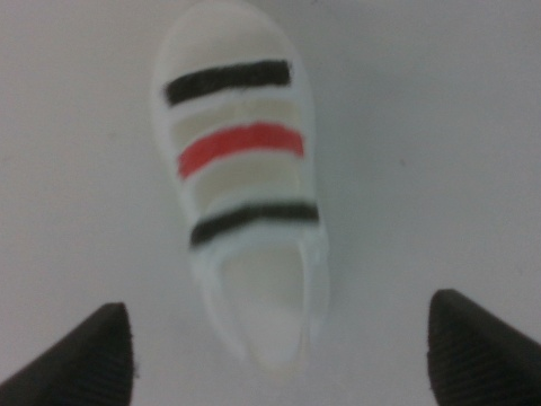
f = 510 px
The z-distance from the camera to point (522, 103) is 195 mm.
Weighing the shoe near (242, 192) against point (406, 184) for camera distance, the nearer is the shoe near (242, 192).
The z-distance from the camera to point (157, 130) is 186 mm.
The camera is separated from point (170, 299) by 196 mm.
